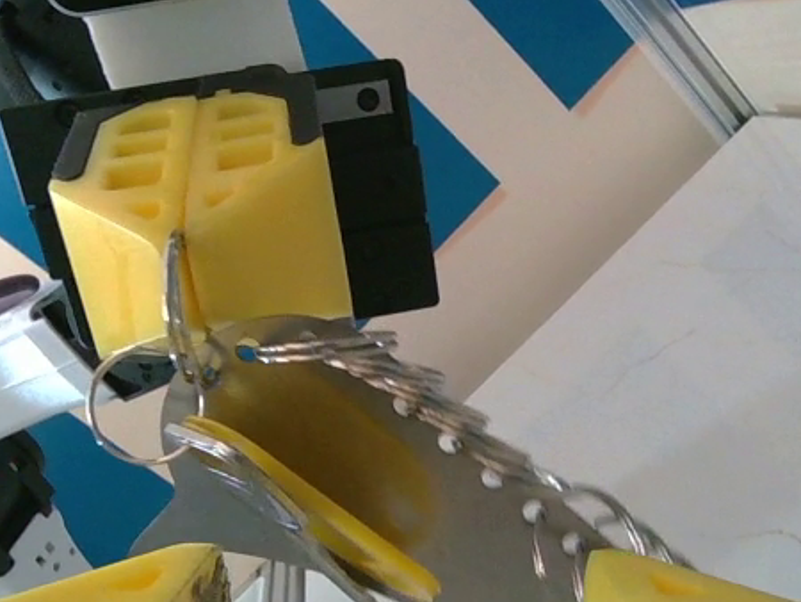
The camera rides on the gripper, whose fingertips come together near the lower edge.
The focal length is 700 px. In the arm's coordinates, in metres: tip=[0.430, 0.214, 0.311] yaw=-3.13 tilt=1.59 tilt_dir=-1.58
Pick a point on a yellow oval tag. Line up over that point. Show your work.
Yellow oval tag: pixel (315, 510)
Where the gripper would land: below the picture
Gap right in the picture ≈ -0.009 m
Gap up in the picture ≈ 0.013 m
Picture right, in the arm's axes = (cos(yaw), sin(yaw)) = (cos(-3.13), sin(-3.13)) = (-1.000, -0.012)
Picture up, in the arm's axes = (-sin(yaw), cos(yaw)) = (0.012, -1.000)
Move = gap right · picture right + gap up · picture up = -0.009 · (-1.000, -0.012) + 0.013 · (0.012, -1.000) = (0.009, -0.013) m
New position = tip + move = (0.430, 0.214) + (0.009, -0.013) = (0.439, 0.201) m
Distance to move = √(0.009² + (-0.013)²) = 0.016 m
Lined up to begin with (within 0.02 m)? 0.016 < 0.02, so yes
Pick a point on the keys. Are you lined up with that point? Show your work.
Keys: pixel (444, 414)
Where the gripper would land: below the picture
Gap right in the picture ≈ 0.012 m
Gap up in the picture ≈ 0.023 m
Picture right, in the arm's axes = (cos(yaw), sin(yaw)) = (cos(-3.13), sin(-3.13)) = (-1.000, -0.012)
Picture up, in the arm's axes = (-sin(yaw), cos(yaw)) = (0.012, -1.000)
Move = gap right · picture right + gap up · picture up = 0.012 · (-1.000, -0.012) + 0.023 · (0.012, -1.000) = (-0.012, -0.023) m
New position = tip + move = (0.430, 0.214) + (-0.012, -0.023) = (0.418, 0.191) m
Distance to move = √((-0.012)² + (-0.023)²) = 0.026 m
Lined up (within 0.02 m)? 0.026 ≥ 0.02, so no
